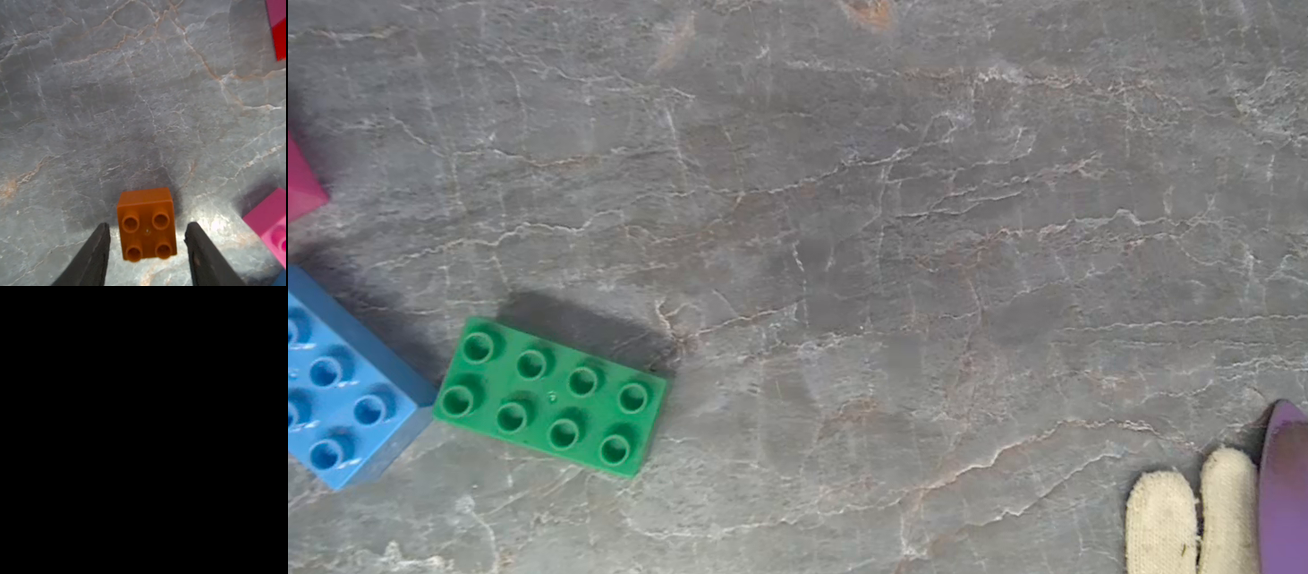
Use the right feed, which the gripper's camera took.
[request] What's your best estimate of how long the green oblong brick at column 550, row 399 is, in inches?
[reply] 2.5 inches.
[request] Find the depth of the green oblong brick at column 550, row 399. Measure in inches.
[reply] 7.5 inches.
